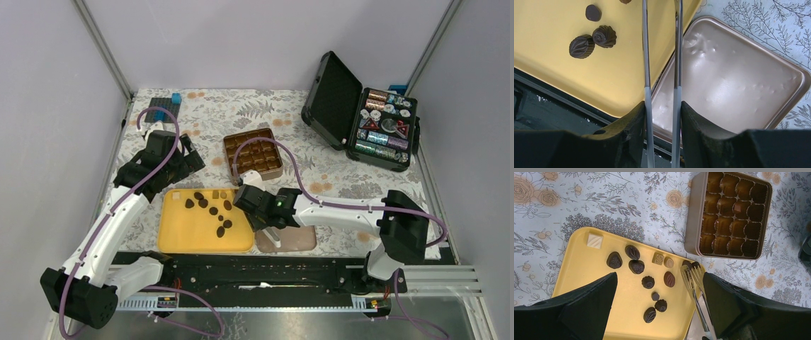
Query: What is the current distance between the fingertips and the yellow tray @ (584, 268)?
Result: That's about 209 mm.
